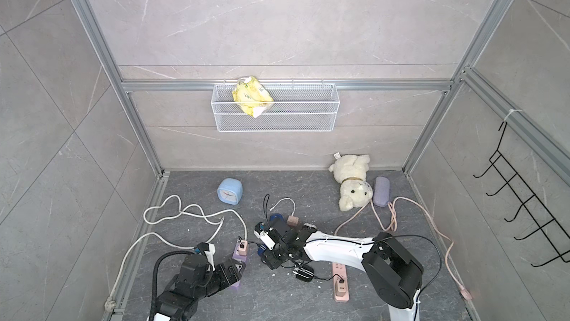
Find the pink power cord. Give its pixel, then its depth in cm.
(466, 292), 89.2 cm
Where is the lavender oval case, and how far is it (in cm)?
(381, 195), 109.6 cm
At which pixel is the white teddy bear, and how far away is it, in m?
(356, 190), 1.048 m
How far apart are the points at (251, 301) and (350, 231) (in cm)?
46.3
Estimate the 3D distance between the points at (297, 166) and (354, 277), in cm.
57.6
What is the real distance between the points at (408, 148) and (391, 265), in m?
0.819
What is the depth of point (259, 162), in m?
1.240
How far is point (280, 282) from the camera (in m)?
0.891
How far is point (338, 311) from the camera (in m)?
0.832
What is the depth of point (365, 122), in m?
1.075
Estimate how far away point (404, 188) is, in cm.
116.5
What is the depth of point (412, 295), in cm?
50.5
